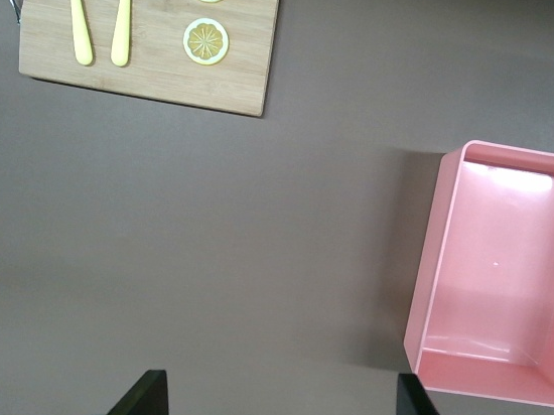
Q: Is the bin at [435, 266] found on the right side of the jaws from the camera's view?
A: yes
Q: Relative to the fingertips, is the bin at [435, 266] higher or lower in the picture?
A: higher
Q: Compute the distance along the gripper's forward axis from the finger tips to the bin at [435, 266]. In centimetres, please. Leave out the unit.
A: 33.2
